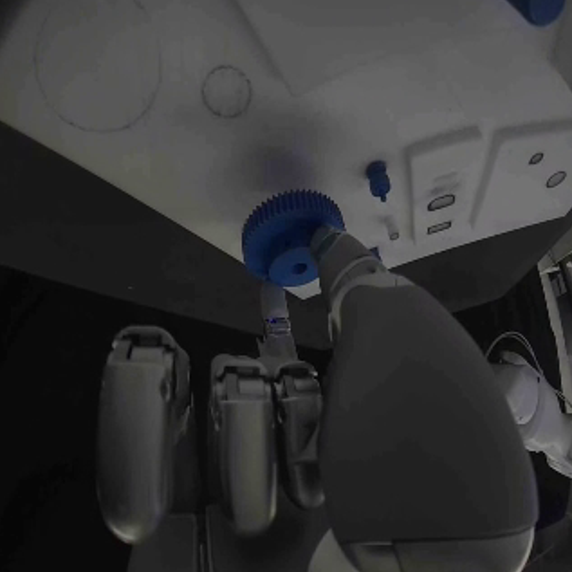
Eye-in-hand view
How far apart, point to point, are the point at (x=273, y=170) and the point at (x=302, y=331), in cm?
Approx. 39.7cm
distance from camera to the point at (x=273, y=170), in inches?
Approx. 5.9in
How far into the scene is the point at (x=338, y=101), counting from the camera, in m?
Approx. 0.113m
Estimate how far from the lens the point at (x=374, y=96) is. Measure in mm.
Approx. 109mm
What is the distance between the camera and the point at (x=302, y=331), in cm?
Approx. 52.1cm
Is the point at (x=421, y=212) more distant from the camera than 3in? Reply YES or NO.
YES
